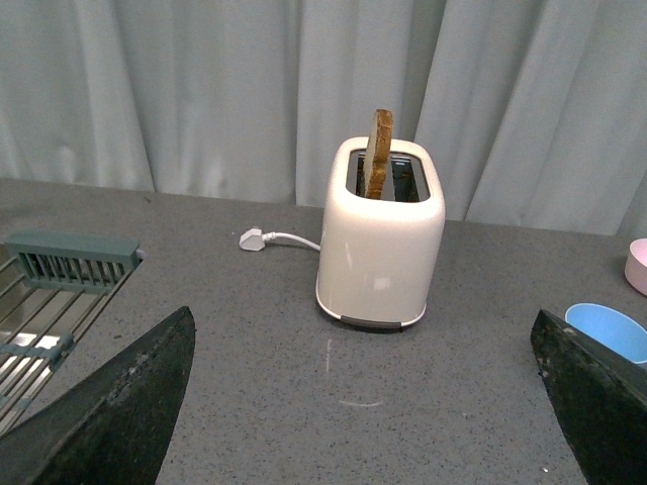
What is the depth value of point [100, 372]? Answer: roughly 7 cm
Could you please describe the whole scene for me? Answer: A white toaster with a slice of bread sticking out stands on a dark grey speckled surface, with a white plug and cord beside it. A grey-green rack is on the left, and a blue bowl-like item and a pink container are partly visible on the right. Light grey curtains hang behind, and two dark gripper fingers reach in from the lower corners.
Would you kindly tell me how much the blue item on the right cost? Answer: Sorry, the photo can't tell me that.
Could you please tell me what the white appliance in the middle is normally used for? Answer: Toasting bread.
